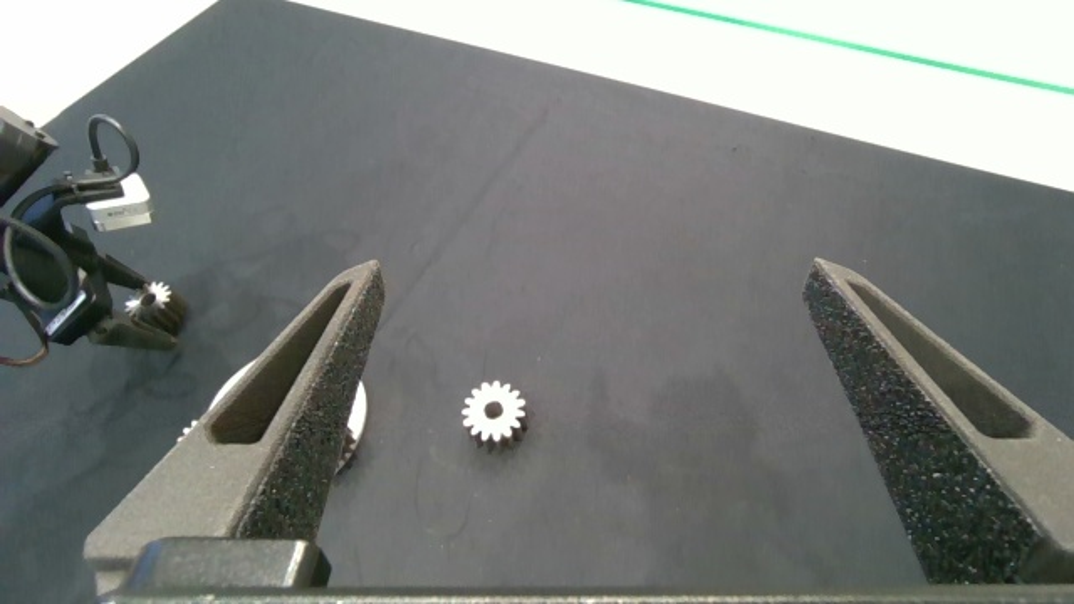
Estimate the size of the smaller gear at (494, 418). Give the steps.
Actual size ≈ 5.1 cm
Endpoints: (490, 385), (498, 447)
Size in the image = √((498 - 490)² + (447 - 385)²) = 63 px
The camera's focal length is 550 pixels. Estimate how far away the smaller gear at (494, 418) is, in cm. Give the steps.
Distance = focal length × actual size / size in the image = 550 × 5.1 / 63 = 44.5 cm
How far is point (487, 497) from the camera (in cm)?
43.1
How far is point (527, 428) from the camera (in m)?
0.461
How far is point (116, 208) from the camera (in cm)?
42.7
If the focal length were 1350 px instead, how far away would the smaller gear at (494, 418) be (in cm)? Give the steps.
Distance = focal length × actual size / size in the image = 1350 × 5.1 / 63 = 109.3 cm
